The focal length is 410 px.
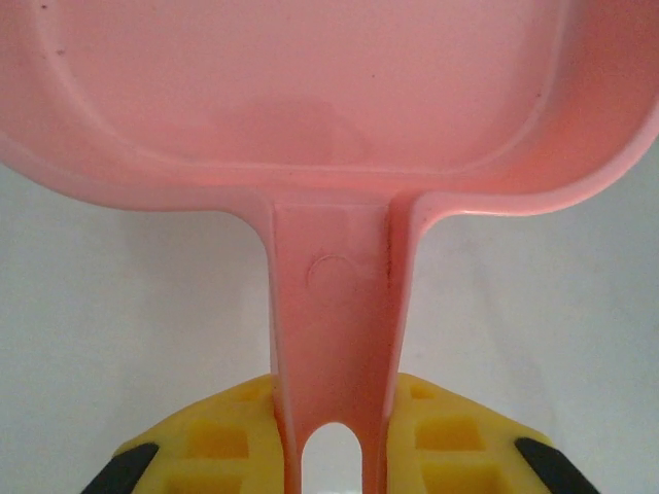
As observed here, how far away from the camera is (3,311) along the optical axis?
0.512ft

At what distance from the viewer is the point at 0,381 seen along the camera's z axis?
0.501ft

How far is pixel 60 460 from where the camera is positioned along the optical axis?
155mm

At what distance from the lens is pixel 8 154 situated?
0.062m

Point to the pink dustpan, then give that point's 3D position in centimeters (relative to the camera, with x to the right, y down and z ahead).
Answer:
(310,93), at (-0.5, -3.6, 9.5)

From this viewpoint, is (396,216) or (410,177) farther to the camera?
(410,177)

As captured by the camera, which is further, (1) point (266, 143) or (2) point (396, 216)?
(1) point (266, 143)

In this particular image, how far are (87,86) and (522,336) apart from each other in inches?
9.50

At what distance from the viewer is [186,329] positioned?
0.177 m

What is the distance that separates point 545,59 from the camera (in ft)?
0.326

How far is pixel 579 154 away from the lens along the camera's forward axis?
0.085 metres

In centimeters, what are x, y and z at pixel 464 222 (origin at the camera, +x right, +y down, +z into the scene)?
(7.9, -1.4, 23.6)

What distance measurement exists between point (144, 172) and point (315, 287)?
2.02 inches

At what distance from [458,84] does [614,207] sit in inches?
9.77

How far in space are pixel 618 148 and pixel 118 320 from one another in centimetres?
17.8

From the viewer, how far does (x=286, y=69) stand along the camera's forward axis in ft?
0.307

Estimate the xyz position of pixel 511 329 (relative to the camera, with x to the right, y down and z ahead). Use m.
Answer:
(0.106, 0.049, 0.236)

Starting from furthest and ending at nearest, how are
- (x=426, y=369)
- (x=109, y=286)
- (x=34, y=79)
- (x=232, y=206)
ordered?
(x=426, y=369) > (x=109, y=286) > (x=34, y=79) > (x=232, y=206)
